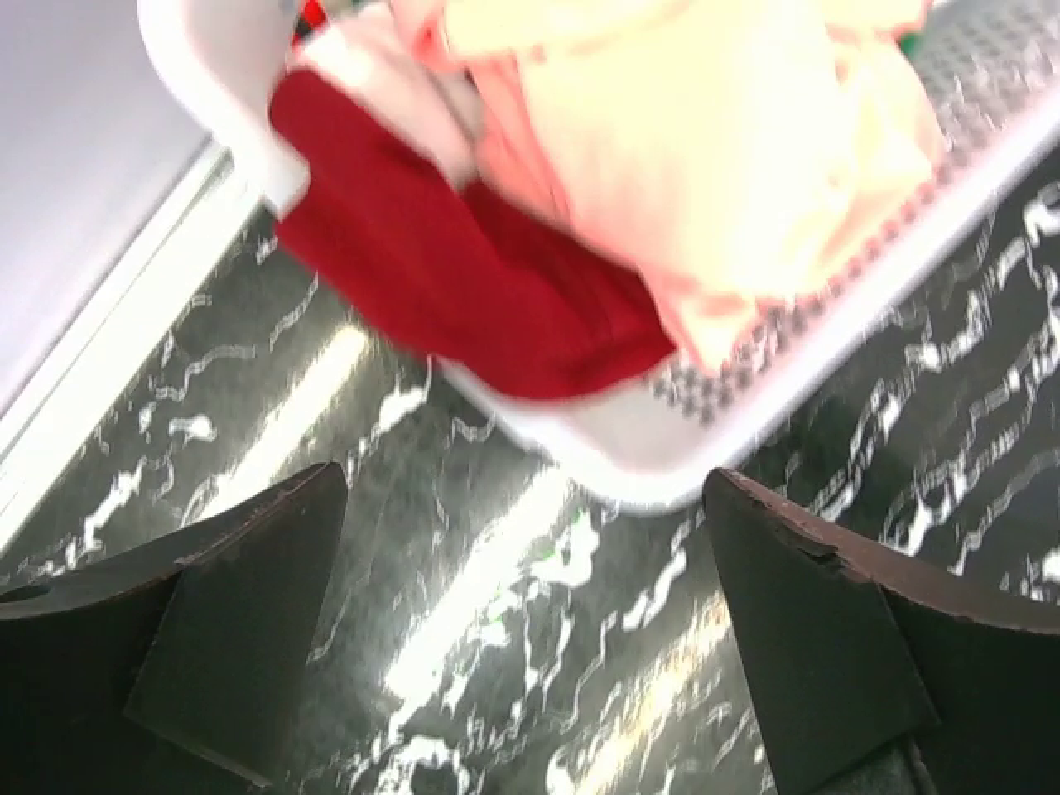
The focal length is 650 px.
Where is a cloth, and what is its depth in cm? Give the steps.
Location: (461, 277)
Endpoints: (291, 70), (579, 395)
Size in pixels = √((579 - 291)² + (395 - 70)²) = 434 px
Physical size ≈ 13.7 cm
Depth = focal length · physical size / size in pixels = 650 · 13.7 / 434 = 20.5 cm
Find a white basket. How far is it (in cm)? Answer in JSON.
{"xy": [641, 443], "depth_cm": 25.8}
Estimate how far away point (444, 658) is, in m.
0.354
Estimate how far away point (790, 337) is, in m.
0.255
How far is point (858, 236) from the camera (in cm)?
25.3
